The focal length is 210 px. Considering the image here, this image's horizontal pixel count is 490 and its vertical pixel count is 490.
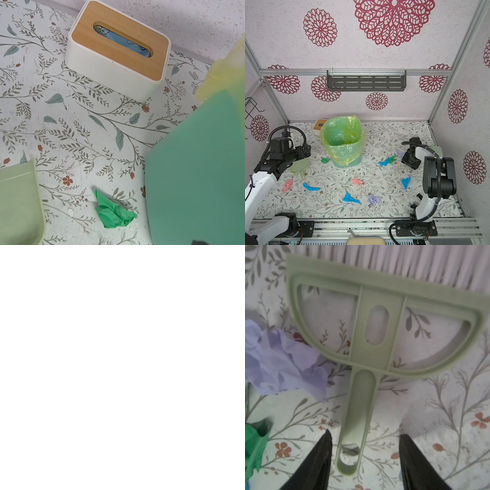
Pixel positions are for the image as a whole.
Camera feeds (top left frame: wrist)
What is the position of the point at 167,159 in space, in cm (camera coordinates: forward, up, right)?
(28.4, -4.7, 5.7)

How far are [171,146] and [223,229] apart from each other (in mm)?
111

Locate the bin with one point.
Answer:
[199, 191]

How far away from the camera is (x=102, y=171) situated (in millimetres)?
325

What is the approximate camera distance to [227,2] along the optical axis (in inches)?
19.00

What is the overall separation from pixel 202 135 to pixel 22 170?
23.7cm

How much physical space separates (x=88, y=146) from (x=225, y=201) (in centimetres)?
21.0

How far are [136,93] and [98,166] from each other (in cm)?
15.0

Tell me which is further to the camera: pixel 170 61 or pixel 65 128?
pixel 170 61

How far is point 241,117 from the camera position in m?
0.15

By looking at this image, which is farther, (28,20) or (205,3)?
(205,3)

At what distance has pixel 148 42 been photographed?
1.335 feet

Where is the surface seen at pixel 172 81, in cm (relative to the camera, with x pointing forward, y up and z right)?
(47.5, 8.3, 10.4)

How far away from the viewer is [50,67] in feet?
1.23

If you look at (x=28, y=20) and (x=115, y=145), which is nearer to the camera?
(x=115, y=145)

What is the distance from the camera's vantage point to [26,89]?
0.34 metres

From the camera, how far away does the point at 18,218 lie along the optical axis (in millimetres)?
251

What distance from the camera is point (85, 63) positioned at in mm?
368
